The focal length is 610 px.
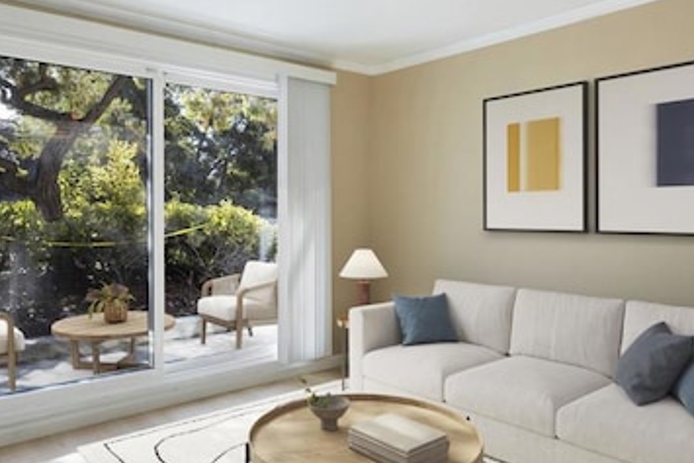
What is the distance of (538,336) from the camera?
3.65 meters

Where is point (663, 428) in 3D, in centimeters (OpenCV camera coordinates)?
(130, 81, 257)

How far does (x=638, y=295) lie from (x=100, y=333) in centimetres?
332

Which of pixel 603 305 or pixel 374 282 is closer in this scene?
pixel 603 305

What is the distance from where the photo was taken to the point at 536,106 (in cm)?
406

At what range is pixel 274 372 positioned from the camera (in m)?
4.71

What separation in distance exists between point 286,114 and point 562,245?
221 cm

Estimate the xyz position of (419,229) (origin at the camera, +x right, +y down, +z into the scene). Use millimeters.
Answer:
(576, -19, 4915)

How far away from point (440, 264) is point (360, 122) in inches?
56.6

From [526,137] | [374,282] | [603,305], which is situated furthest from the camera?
[374,282]

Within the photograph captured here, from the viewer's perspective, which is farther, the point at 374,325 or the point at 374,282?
the point at 374,282

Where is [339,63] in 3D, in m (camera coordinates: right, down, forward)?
(-0.07, -1.41, 5.09)

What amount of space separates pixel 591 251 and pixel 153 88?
9.97 ft

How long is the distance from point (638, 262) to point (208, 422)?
2760 millimetres

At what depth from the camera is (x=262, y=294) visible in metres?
4.75

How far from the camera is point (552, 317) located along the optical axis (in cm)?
361

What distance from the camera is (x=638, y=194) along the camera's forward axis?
3.59 meters

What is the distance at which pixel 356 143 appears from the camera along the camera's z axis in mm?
5244

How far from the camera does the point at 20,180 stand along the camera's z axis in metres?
3.59

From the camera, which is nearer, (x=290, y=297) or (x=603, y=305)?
(x=603, y=305)

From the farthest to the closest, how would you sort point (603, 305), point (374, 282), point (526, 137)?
1. point (374, 282)
2. point (526, 137)
3. point (603, 305)

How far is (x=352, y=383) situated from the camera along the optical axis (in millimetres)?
4064

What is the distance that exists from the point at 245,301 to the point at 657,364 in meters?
2.90
